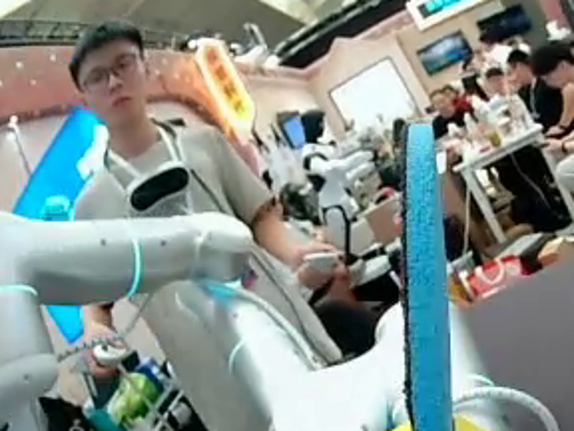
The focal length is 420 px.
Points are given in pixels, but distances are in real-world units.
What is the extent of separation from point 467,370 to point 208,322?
402 millimetres

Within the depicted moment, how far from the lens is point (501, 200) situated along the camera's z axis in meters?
2.531

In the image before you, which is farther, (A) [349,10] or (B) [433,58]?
(A) [349,10]

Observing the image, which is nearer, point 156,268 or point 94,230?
point 94,230

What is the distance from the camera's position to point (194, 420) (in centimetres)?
200.8

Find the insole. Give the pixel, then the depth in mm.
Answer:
[423,274], 88 mm

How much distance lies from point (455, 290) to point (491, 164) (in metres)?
0.981

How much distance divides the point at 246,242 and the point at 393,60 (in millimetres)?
6751

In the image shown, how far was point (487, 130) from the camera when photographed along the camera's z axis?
2298mm

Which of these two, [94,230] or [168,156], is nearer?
[94,230]

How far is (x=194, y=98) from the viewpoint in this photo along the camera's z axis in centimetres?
501.6

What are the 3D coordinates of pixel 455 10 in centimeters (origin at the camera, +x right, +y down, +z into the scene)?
(251.8, -354.3, 610.0)

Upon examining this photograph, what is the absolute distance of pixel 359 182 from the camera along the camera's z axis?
323.6cm

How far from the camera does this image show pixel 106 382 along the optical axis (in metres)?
1.871

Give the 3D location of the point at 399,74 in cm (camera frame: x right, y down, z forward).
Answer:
(173.9, -238.3, 660.2)

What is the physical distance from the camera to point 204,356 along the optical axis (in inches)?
33.78

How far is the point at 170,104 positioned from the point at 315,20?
3.972 m

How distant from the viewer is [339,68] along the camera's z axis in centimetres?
700.7
